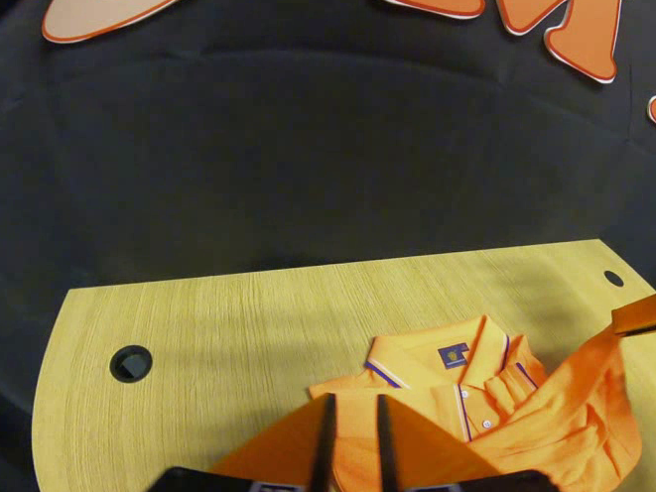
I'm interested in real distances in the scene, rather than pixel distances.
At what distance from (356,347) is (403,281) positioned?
0.145 meters

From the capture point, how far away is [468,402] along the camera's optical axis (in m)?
0.265

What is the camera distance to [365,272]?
1.464 ft

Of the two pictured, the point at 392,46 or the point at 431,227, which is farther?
the point at 431,227

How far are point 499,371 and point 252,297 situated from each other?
317 mm

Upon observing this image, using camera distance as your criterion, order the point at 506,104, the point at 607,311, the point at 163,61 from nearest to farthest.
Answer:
the point at 163,61 < the point at 506,104 < the point at 607,311

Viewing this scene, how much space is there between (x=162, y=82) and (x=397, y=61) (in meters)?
0.215

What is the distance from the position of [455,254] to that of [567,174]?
25.4cm

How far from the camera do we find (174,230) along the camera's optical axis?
1.140 ft

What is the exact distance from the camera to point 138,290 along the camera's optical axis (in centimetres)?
38.2

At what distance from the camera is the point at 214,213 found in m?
0.345

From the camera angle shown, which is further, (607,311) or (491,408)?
(607,311)

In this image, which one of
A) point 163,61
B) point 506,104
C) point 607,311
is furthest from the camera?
point 607,311

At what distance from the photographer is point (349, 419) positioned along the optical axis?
251 mm

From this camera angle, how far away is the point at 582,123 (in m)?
0.316

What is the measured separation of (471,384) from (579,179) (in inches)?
17.08

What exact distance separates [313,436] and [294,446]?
1.0 cm

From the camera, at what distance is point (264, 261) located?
16.61 inches

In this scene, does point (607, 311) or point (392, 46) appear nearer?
point (392, 46)

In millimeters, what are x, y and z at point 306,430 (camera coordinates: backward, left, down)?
(-104, 10, 81)

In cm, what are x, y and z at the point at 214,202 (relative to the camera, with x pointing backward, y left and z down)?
(-33.3, 12.5, -5.5)

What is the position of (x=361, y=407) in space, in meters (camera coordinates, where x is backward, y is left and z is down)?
(-0.261, -0.029, 0.171)

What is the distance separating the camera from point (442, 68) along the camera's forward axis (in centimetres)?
25.5
